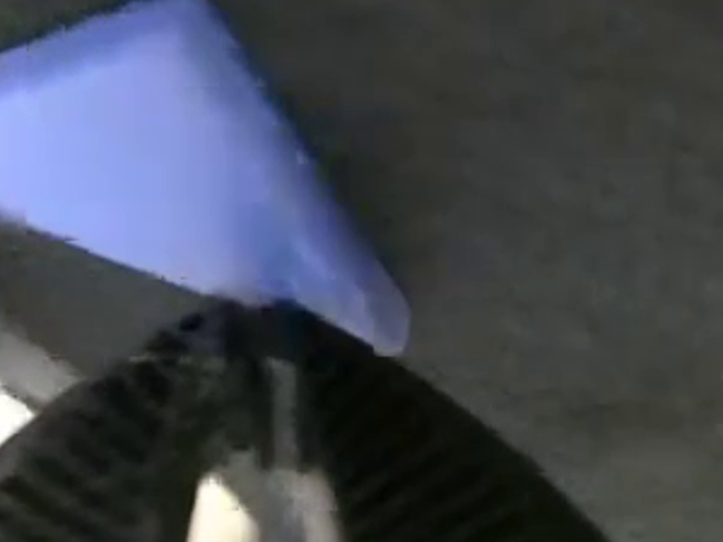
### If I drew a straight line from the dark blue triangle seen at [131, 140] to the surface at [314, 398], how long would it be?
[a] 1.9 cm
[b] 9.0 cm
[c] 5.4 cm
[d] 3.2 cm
[d] 3.2 cm

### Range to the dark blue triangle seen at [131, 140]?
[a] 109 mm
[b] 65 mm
[a] 109 mm

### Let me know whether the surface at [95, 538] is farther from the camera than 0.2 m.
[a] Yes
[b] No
[b] No

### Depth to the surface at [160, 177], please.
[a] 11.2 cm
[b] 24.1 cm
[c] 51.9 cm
[a] 11.2 cm

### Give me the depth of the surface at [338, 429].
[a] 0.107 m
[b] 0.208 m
[a] 0.107 m

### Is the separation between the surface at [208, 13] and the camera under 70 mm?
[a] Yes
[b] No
[b] No

